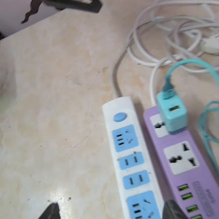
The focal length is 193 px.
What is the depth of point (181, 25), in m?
0.376
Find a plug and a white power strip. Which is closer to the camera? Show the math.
Plug: pixel (171, 112), depth ≈ 23.4 cm
White power strip: pixel (129, 165), depth ≈ 25.9 cm
Comparison: 23.4 < 25.9
Closer: plug
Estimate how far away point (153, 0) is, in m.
0.493
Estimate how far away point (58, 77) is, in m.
0.428
